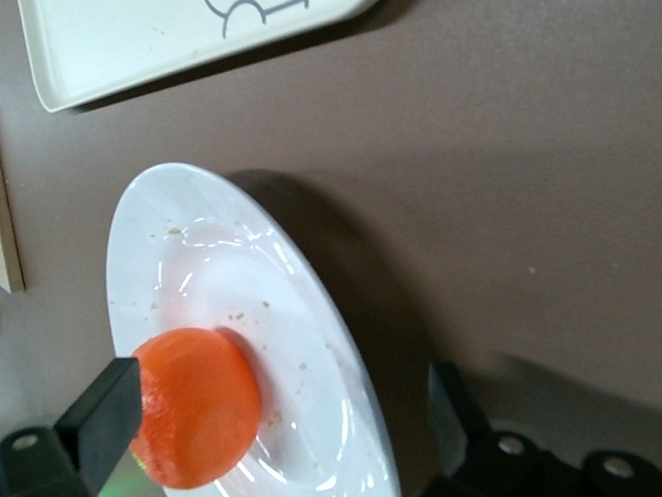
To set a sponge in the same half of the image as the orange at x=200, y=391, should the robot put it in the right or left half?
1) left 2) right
1
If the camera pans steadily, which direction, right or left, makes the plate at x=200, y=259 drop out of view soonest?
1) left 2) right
2
